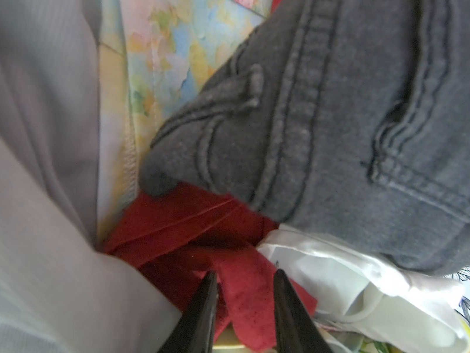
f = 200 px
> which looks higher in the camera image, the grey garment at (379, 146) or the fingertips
the grey garment at (379, 146)
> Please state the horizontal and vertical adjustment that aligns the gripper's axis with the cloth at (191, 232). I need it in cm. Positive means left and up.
(2.4, 2.5)
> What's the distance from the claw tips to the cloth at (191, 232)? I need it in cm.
3.5
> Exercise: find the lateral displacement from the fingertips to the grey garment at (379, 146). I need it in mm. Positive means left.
-41
